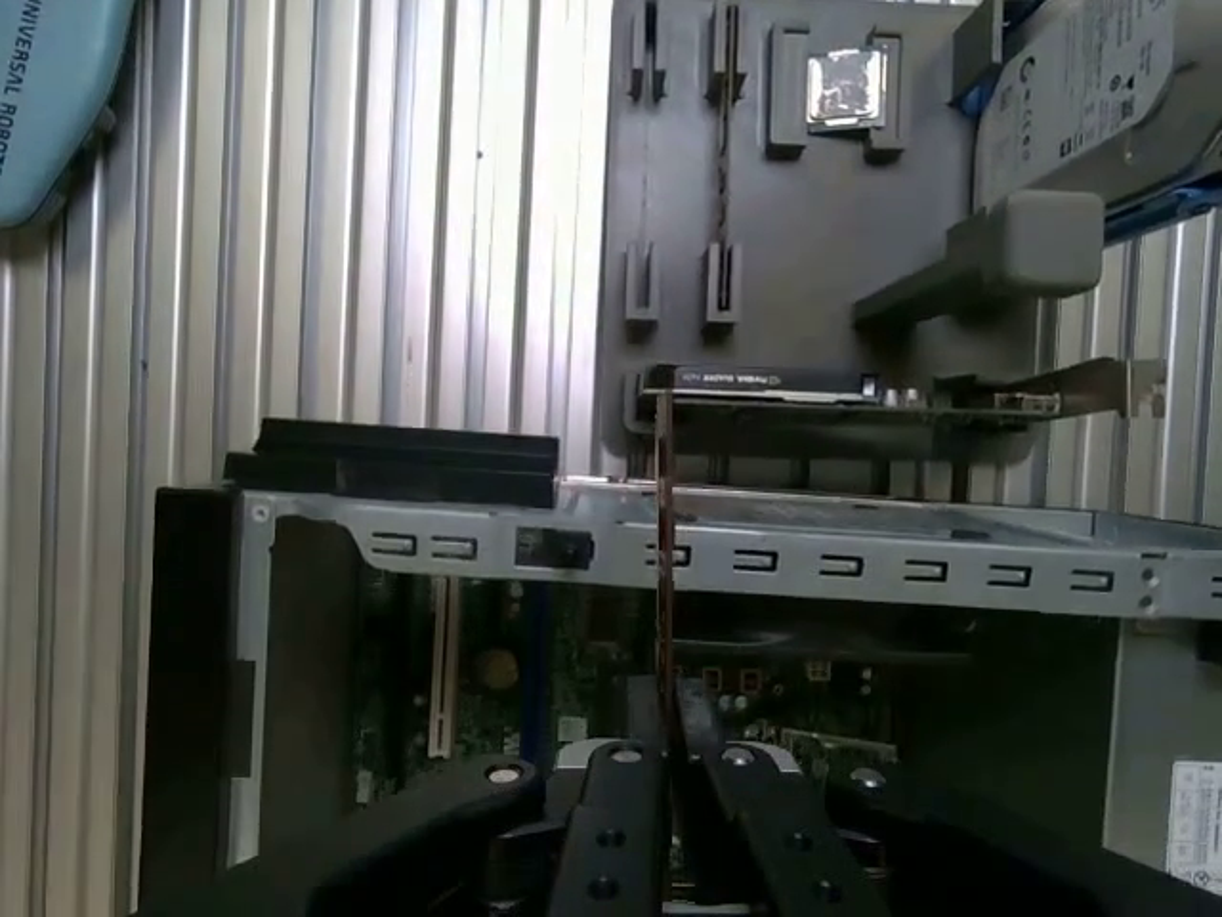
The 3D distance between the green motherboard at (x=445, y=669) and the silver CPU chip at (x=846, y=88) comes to 31.8 cm.
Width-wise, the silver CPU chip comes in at 3.4 cm.
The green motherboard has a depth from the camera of 33.6 cm.
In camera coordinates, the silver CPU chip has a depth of 34.0 cm.
